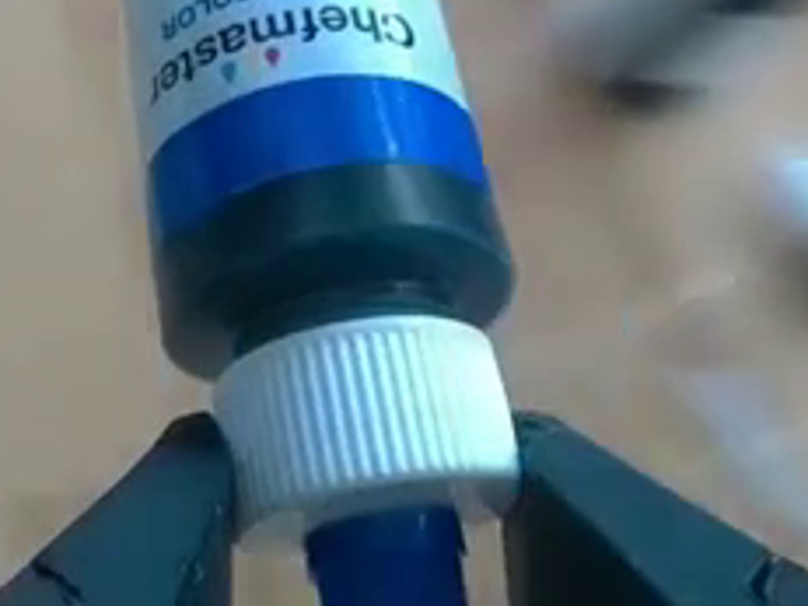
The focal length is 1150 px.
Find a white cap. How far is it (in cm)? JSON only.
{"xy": [362, 408], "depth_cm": 9.5}
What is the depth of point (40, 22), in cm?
28.4
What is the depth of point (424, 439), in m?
0.09
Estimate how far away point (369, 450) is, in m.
0.09
